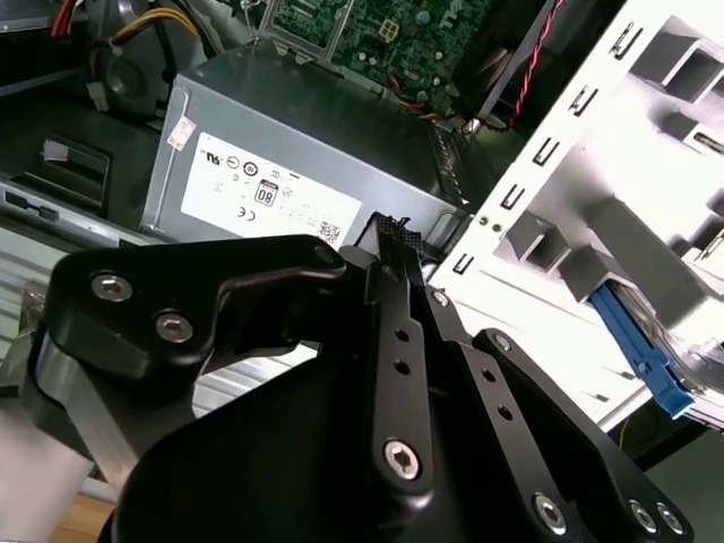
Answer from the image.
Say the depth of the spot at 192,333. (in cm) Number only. 7.2
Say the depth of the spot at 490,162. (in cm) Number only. 24.1
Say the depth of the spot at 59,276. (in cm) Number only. 7.0
